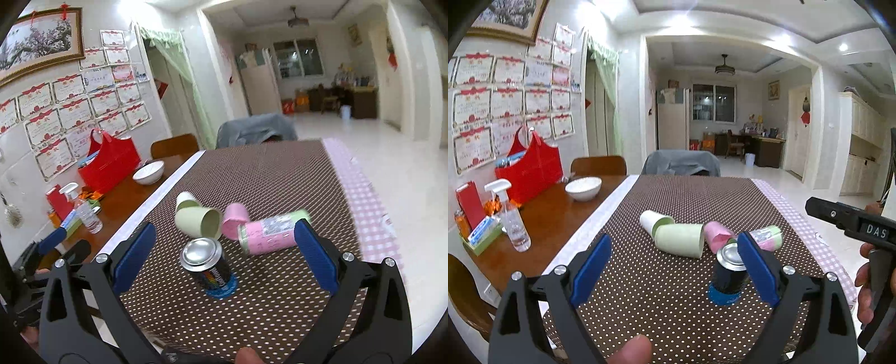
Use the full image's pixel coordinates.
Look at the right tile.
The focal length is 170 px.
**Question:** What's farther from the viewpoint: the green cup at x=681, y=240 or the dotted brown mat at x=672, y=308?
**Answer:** The green cup

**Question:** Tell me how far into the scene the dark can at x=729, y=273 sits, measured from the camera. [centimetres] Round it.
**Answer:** 22 cm

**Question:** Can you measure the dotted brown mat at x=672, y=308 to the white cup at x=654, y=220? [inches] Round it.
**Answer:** 9 in

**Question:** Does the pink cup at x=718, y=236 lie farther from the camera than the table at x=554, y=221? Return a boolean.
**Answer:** False

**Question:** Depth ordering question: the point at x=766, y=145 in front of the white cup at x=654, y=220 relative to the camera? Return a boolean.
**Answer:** False

